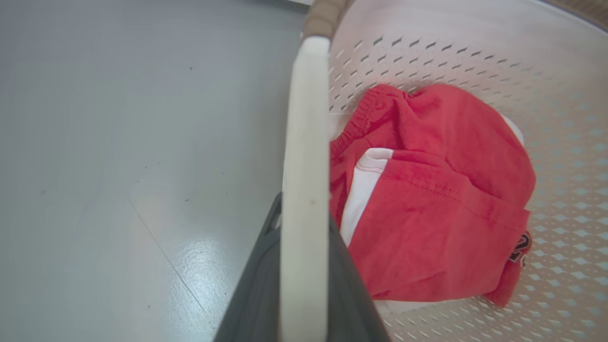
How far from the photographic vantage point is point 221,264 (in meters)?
0.178

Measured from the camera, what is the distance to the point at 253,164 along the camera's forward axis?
0.187m
